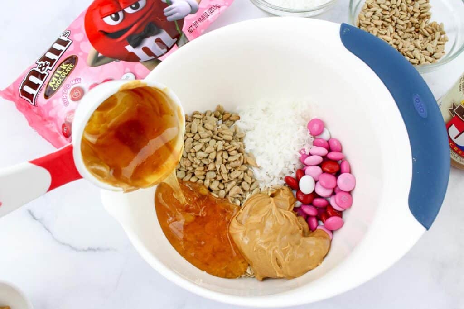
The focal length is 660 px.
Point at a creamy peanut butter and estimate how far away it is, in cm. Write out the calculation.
Position in the image: (277, 237)
Edge pixels: (242, 207), (315, 267)
Apparent span = √((315 - 242)² + (267 - 207)²) = 94 px
Actual span ≈ 6.8 cm
Depth = focal length × actual span / apparent span = 660 × 6.8 / 94 = 47.7 cm
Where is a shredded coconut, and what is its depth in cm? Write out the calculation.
Position in the image: (275, 138)
Edge pixels: (274, 187), (276, 101)
Apparent span = √((276 - 274)² + (187 - 101)²) = 86 px
Actual span ≈ 6.7 cm
Depth = focal length × actual span / apparent span = 660 × 6.7 / 86 = 51.4 cm
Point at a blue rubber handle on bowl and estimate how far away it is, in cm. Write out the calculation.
Position in the image: (412, 118)
Edge pixels: (356, 27), (439, 210)
Apparent span = √((439 - 356)² + (210 - 27)²) = 201 px
Actual span ≈ 12.9 cm
Depth = focal length × actual span / apparent span = 660 × 12.9 / 201 = 42.4 cm
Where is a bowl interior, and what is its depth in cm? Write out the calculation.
Position in the image: (327, 98)
Edge pixels: (278, 305), (292, 20)
Apparent span = √((292 - 278)² + (305 - 20)²) = 285 px
Actual span ≈ 20.2 cm
Depth = focal length × actual span / apparent span = 660 × 20.2 / 285 = 46.8 cm
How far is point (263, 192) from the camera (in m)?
0.50
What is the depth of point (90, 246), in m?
0.52
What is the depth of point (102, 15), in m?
0.52
